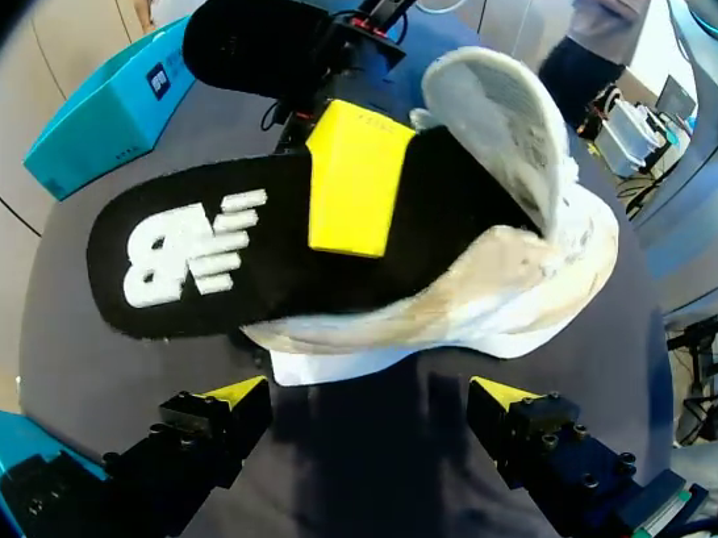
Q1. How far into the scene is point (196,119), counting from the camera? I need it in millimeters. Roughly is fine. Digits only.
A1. 316

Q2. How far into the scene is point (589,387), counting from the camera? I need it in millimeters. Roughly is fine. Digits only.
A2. 163

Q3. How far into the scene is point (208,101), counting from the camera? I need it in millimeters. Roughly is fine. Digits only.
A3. 335

